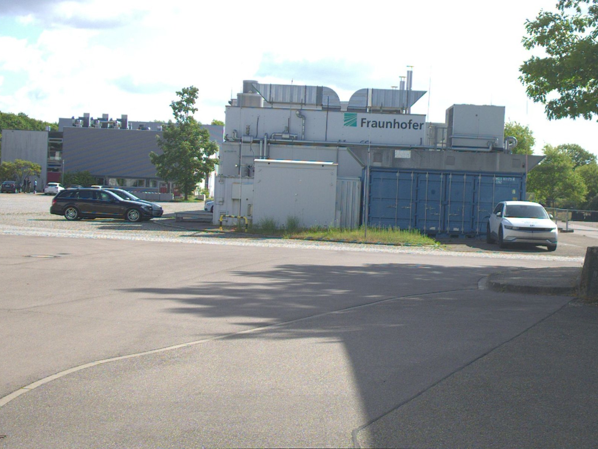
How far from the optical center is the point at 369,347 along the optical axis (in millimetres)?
13137

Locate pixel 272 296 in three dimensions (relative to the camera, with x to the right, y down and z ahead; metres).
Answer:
(-0.39, 1.05, 18.86)

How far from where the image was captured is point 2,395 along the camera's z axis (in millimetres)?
9776

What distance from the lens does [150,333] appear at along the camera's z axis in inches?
549

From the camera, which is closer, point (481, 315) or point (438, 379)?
point (438, 379)

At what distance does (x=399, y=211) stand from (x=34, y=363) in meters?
37.7

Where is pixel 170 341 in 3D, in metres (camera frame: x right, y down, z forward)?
(-1.35, 1.22, 13.46)

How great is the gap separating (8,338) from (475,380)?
195 inches

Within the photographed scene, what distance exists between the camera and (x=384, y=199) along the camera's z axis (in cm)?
4842

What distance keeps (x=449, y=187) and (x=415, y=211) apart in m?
1.57

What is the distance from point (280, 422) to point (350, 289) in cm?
1213

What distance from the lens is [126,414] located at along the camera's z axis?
909cm

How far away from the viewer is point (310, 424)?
8.54m

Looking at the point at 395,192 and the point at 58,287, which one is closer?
the point at 58,287

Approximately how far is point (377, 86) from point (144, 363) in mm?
44017

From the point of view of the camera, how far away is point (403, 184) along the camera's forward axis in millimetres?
48393

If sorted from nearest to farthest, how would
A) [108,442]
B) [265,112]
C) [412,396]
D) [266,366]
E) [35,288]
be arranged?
[108,442] < [412,396] < [266,366] < [35,288] < [265,112]

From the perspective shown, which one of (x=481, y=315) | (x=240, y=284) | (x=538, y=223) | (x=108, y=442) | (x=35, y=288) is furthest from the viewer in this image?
(x=538, y=223)

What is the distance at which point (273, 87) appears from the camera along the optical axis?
180 ft

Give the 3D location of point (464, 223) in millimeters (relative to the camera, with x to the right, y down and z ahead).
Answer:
(6255, -21, 48377)

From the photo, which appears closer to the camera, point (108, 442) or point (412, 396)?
point (108, 442)

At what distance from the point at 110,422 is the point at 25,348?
360 centimetres

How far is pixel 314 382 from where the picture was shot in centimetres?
1055
